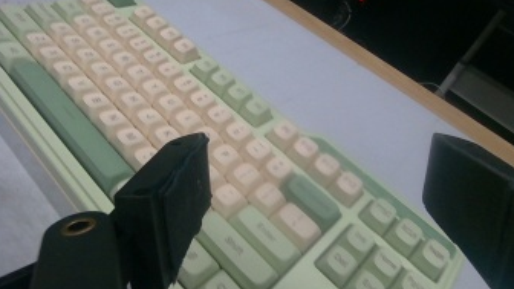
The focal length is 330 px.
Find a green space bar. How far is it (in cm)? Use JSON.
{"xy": [83, 139], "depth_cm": 18.7}
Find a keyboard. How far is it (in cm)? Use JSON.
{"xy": [315, 254], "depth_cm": 18.4}
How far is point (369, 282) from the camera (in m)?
0.17
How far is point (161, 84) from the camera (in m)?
0.23
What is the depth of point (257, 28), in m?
0.41
